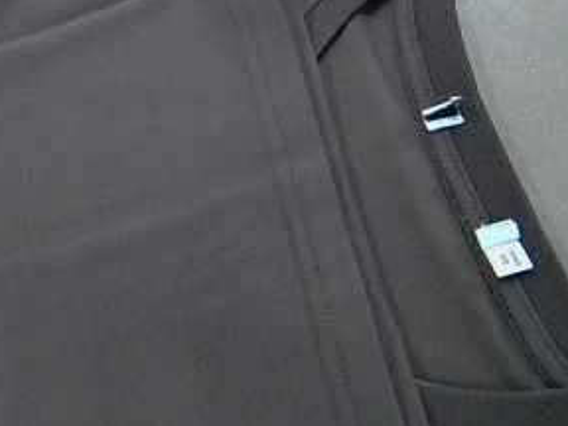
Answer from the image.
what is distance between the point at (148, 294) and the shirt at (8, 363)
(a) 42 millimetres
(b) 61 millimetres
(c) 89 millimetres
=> b
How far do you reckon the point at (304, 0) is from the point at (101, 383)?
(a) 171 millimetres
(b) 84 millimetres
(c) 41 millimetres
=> a
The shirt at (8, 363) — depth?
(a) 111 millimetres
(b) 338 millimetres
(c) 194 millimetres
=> b
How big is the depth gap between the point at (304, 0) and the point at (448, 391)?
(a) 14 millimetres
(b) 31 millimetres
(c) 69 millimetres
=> c
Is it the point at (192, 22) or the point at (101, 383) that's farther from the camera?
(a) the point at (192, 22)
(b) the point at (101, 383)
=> a
